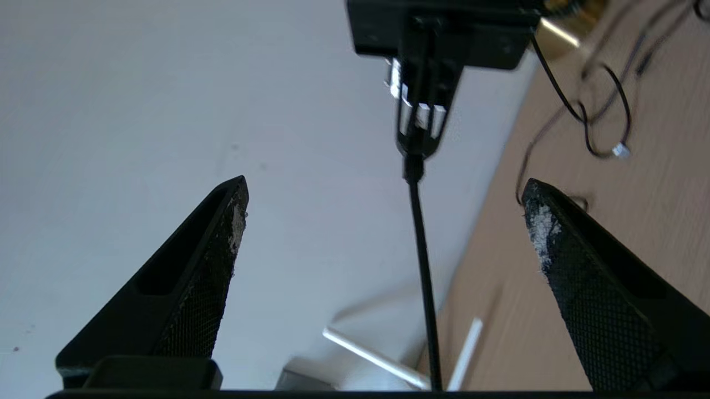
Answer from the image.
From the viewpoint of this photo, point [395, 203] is 56 centimeters away.
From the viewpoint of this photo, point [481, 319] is 46 centimeters away.
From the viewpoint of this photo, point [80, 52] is 51 centimeters away.
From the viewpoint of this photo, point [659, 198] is 31 centimeters away.
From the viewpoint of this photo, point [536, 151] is 50 centimeters away.
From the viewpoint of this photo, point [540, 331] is 37 centimeters away.
